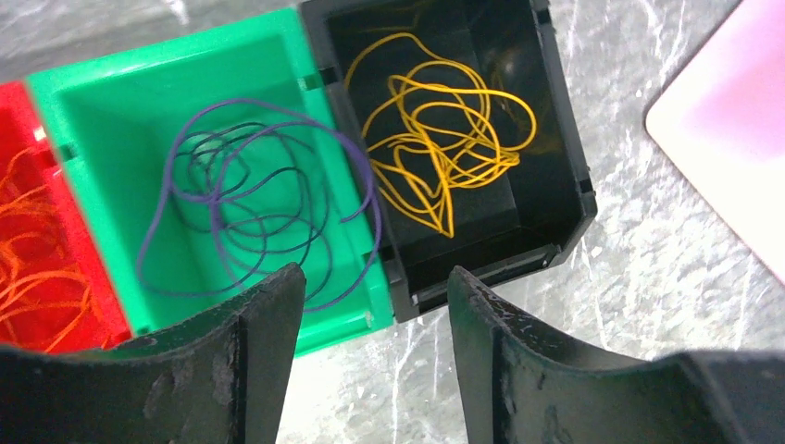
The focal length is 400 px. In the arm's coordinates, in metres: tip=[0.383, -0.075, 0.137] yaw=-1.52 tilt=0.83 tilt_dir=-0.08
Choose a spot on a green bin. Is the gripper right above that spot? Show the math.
Green bin: at (111, 120)
Spot straight below the gripper: (365, 253)
Error right in the image ≈ -0.130 m
Error up in the image ≈ 0.066 m
Image right, in the arm's axes = (cos(yaw), sin(yaw)) = (cos(-1.52), sin(-1.52)) = (0.051, -0.999)
Image up, in the arm's axes = (-sin(yaw), cos(yaw)) = (0.999, 0.051)
Move = error right × image right + error up × image up = -0.130 × (0.051, -0.999) + 0.066 × (0.999, 0.051) = (0.059, 0.133) m
Target = tip + move = (0.383, -0.075) + (0.059, 0.133) = (0.442, 0.058) m
Length of the move = √(0.059² + 0.133²) = 0.145 m
Lined up (within 0.02 m)? 0.145 ≥ 0.02, so no
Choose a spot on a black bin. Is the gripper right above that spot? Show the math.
Black bin: at (565, 139)
Spot straight below the gripper: (365, 253)
Error right in the image ≈ 0.104 m
Error up in the image ≈ 0.059 m
Image right, in the arm's axes = (cos(yaw), sin(yaw)) = (cos(-1.52), sin(-1.52)) = (0.051, -0.999)
Image up, in the arm's axes = (-sin(yaw), cos(yaw)) = (0.999, 0.051)
Move = error right × image right + error up × image up = 0.104 × (0.051, -0.999) + 0.059 × (0.999, 0.051) = (0.064, -0.101) m
Target = tip + move = (0.383, -0.075) + (0.064, -0.101) = (0.447, -0.176) m
Length of the move = √(0.064² + (-0.101)²) = 0.120 m
Lined up (within 0.02 m)? 0.120 ≥ 0.02, so no
